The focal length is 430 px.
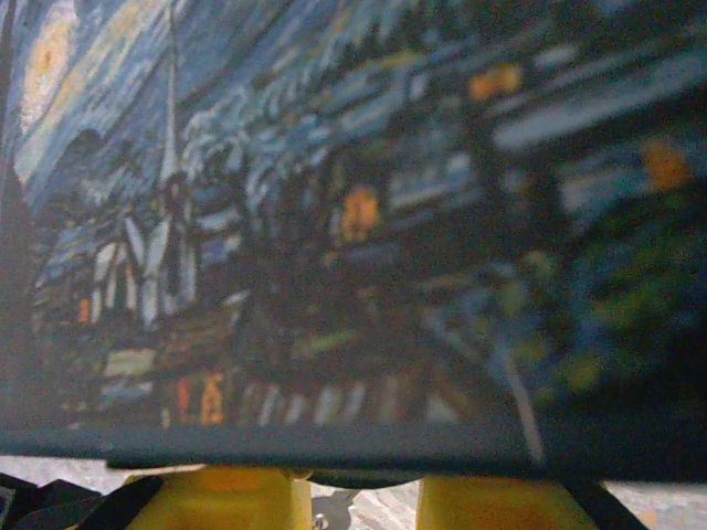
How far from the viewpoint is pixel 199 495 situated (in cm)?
6.0

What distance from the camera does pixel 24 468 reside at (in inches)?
14.60

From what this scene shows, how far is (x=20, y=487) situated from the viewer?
0.457 ft

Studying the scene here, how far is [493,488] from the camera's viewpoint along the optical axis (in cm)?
6.0

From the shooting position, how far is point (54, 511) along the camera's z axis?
0.114 metres

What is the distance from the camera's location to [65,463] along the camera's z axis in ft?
1.073

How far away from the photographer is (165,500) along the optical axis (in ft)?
0.191

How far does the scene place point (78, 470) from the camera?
1.044 feet
